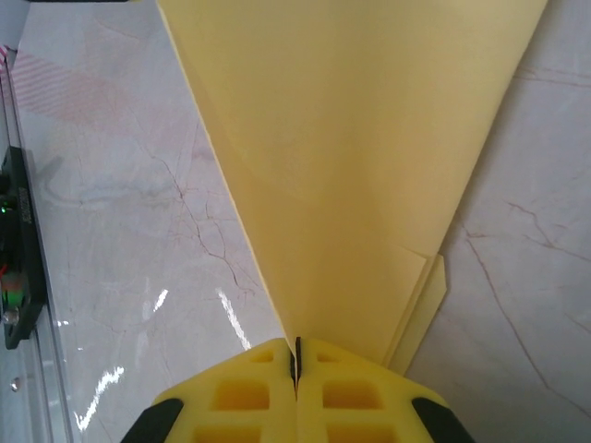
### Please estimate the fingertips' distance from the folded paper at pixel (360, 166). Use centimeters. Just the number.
5.2

